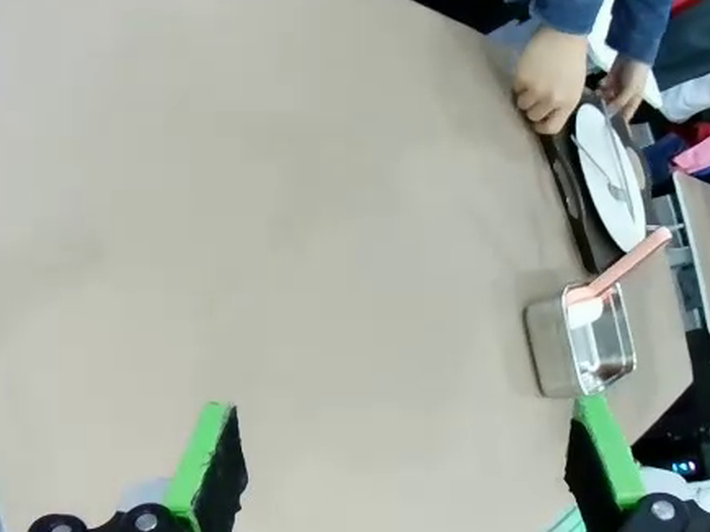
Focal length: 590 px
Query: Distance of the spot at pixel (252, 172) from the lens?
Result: Approx. 0.412 m
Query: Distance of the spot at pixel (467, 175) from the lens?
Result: Approx. 0.612 m
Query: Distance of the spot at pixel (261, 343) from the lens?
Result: Approx. 0.384 m
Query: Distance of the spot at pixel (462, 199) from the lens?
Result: Approx. 0.594 m
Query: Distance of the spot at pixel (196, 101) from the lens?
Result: Approx. 0.390 m
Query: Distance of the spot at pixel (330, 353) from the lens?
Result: Approx. 0.422 m
